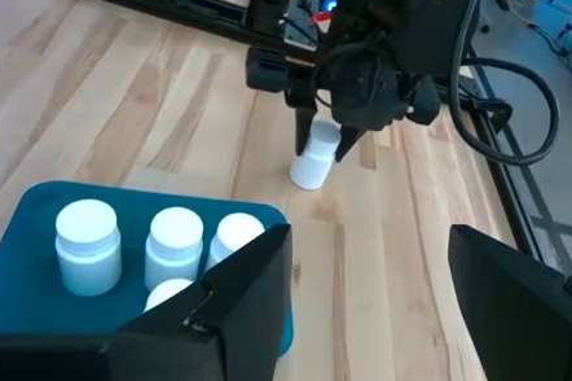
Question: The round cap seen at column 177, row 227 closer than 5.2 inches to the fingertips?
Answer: No.

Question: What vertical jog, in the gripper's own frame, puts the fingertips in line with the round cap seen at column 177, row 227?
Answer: Down by 3.4 inches.

